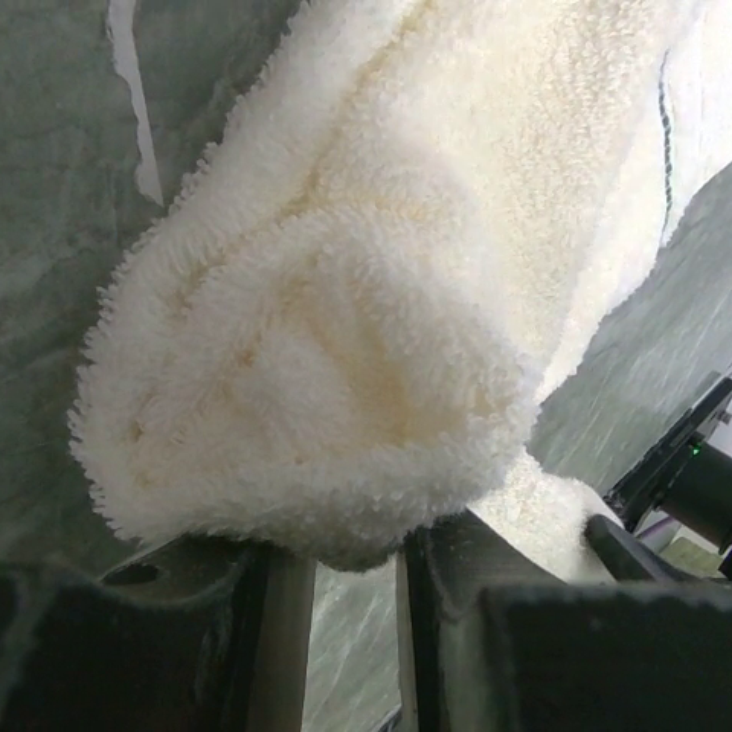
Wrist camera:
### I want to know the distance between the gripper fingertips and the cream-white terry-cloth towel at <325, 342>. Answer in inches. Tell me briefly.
The distance separating the cream-white terry-cloth towel at <325, 342> from the fingertips is 2.3 in.

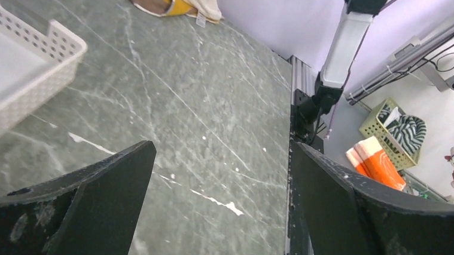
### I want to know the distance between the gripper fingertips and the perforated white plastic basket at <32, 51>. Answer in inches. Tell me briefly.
The distance separating the perforated white plastic basket at <32, 51> from the fingertips is 17.6 in.

